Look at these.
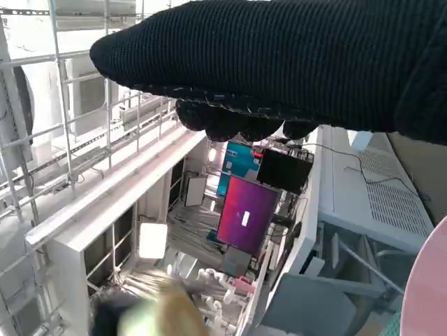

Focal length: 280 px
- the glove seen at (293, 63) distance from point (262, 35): 1 cm
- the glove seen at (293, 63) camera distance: 6 cm
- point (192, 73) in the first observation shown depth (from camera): 7 cm
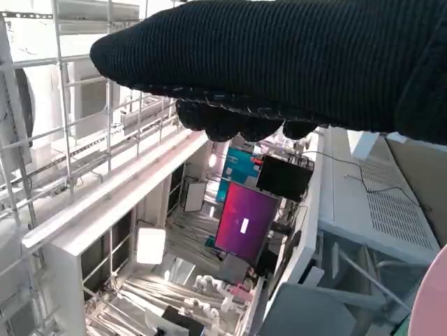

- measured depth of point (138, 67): 7 cm
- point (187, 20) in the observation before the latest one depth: 7 cm
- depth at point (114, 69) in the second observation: 8 cm
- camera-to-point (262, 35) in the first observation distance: 6 cm
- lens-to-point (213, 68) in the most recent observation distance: 7 cm
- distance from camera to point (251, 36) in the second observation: 6 cm
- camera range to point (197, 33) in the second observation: 6 cm
